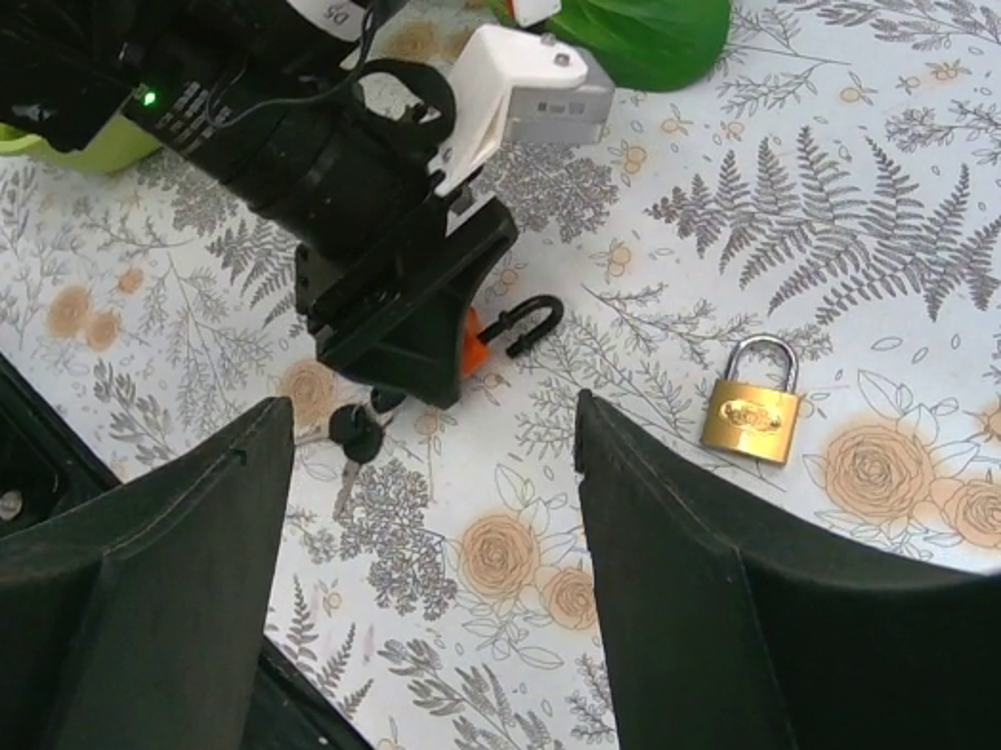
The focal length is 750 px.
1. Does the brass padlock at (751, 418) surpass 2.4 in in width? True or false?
False
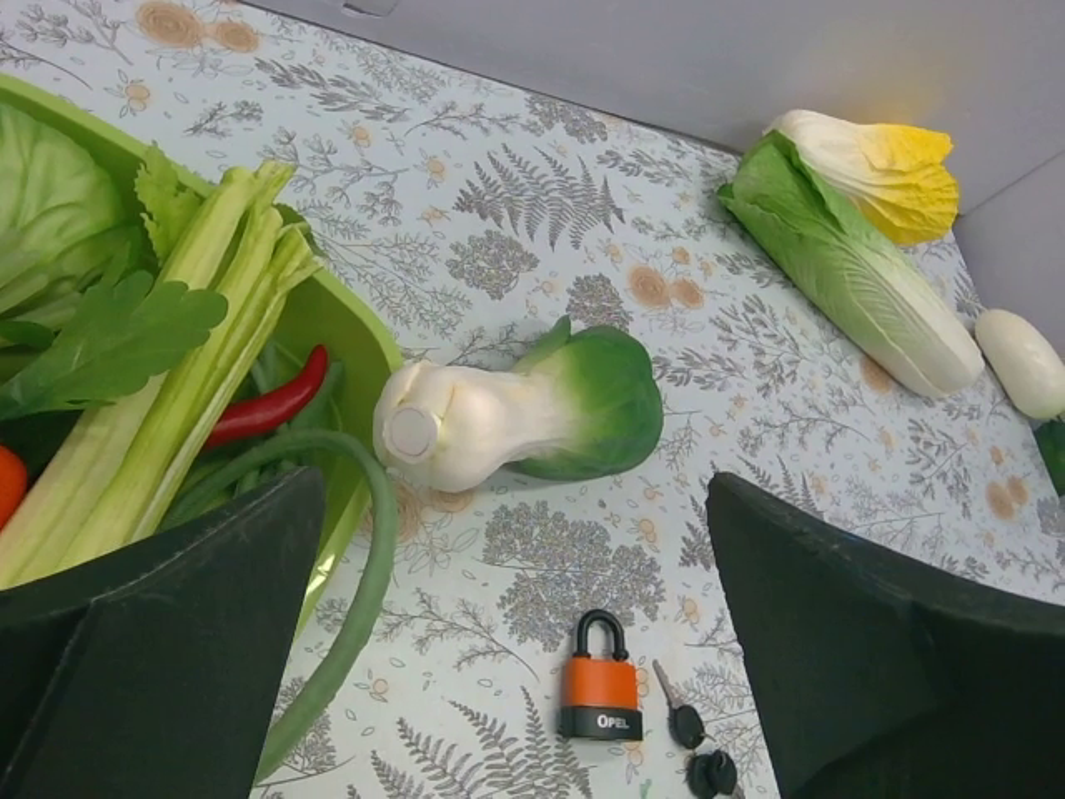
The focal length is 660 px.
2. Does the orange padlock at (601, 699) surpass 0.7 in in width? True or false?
True
